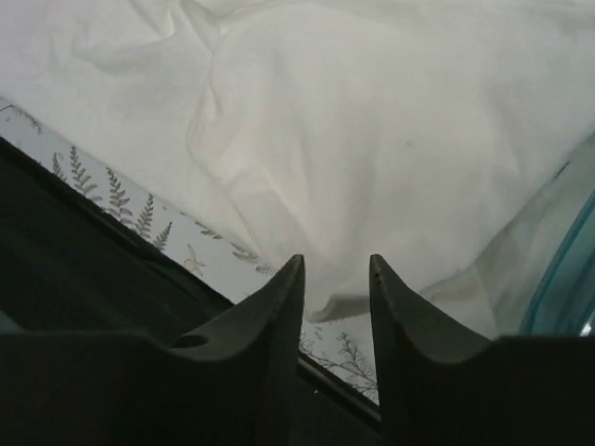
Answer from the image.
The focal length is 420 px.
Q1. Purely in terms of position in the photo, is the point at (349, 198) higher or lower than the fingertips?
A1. The point at (349, 198) is higher in the photo.

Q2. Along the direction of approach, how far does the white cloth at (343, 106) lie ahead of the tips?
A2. Estimated 103 millimetres.

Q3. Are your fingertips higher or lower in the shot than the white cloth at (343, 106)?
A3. In the shot, the fingertips appear lower than the white cloth at (343, 106).

